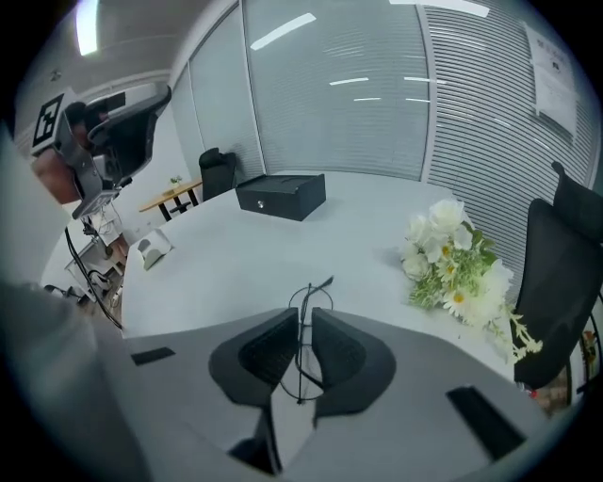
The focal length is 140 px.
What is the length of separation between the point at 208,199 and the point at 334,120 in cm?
140.7

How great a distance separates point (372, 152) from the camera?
24.89 inches

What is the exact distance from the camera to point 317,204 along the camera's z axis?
423mm

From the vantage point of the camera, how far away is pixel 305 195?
0.37 m

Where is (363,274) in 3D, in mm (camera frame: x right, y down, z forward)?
(97, 57, 223)

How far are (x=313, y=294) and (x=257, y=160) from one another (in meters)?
1.22

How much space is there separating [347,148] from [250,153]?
2.758 feet

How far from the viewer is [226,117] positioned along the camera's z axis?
97.6 cm

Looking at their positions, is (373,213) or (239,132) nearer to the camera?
(373,213)

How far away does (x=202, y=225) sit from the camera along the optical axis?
0.45 meters

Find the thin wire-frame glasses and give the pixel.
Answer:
[302, 323]

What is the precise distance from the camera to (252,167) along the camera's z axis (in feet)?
3.79

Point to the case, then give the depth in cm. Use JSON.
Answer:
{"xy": [280, 195], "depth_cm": 37.2}

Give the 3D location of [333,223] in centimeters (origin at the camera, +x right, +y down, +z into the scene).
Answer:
(7.1, -4.0, 35.0)

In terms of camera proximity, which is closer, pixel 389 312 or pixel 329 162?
pixel 389 312

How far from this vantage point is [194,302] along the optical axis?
0.686 feet

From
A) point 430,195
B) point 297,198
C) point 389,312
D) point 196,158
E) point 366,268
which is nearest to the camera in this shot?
point 389,312

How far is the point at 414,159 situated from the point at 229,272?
0.85 meters

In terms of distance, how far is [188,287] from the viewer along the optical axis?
0.777 feet
